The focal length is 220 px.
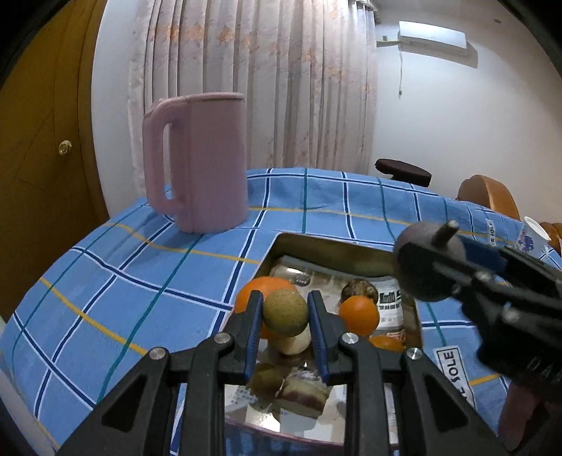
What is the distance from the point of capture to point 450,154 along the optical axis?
1.770 meters

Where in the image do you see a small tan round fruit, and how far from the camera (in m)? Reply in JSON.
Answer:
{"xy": [285, 313], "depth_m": 0.105}

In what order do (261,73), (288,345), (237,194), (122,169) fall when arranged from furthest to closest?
(261,73)
(122,169)
(237,194)
(288,345)

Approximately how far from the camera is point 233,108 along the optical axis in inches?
10.14

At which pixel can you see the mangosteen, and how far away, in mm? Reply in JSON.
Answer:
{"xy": [417, 233], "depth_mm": 102}

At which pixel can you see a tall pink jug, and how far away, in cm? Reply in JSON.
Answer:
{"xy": [196, 161], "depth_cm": 27.0}

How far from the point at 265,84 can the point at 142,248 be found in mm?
1135

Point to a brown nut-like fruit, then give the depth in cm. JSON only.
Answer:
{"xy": [359, 289], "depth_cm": 20.4}

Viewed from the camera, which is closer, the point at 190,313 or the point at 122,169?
the point at 190,313

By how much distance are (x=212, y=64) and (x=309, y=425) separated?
116.1 cm

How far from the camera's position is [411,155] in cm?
208.7

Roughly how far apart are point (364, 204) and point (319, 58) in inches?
55.39

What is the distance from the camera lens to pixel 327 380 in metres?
0.066

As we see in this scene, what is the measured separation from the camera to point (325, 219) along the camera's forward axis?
0.371m

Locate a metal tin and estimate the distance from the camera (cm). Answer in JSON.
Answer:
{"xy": [337, 243], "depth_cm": 23.6}

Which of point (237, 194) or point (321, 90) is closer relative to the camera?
point (237, 194)

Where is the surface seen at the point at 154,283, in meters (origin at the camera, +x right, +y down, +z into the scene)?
(-0.153, 0.050, 0.220)

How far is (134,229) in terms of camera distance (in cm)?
28.7

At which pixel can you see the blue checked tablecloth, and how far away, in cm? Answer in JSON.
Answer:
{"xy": [123, 277], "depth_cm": 21.6}

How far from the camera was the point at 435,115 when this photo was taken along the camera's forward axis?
65.52 inches

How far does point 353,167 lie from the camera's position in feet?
7.079

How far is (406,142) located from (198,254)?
2652mm

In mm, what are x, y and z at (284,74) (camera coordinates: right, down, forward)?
(8, -998, 1007)
